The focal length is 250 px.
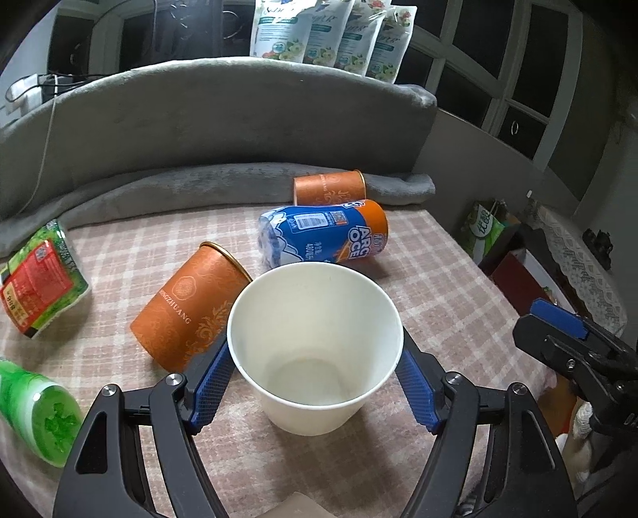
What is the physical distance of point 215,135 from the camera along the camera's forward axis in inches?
10.98

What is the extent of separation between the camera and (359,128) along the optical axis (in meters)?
0.339

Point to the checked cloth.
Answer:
(431,279)

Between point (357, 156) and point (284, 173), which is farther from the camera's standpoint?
point (357, 156)

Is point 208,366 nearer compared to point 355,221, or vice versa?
point 208,366

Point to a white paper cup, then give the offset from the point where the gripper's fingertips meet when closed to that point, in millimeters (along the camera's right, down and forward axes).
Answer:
(315, 351), offset (1, 22, 25)

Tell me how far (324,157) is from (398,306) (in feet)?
0.829

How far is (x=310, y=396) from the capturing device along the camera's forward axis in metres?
0.146

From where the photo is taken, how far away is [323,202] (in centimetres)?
28.7

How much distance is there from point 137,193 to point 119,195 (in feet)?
0.092

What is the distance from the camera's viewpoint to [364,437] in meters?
0.145

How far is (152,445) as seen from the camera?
10.7cm

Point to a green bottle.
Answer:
(36,414)

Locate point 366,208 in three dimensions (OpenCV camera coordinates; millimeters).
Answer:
(54, -60, 248)

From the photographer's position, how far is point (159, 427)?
48 millimetres

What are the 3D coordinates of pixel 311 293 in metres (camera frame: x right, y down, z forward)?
(-0.002, 0.015, 0.133)

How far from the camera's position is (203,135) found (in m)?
0.272

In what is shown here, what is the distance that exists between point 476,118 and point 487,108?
0.152 metres

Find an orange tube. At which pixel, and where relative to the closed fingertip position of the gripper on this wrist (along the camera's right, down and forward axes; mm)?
[191, 307], offset (-76, -9, 8)

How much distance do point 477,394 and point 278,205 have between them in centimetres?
31.9

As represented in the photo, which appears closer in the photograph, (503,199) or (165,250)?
(165,250)
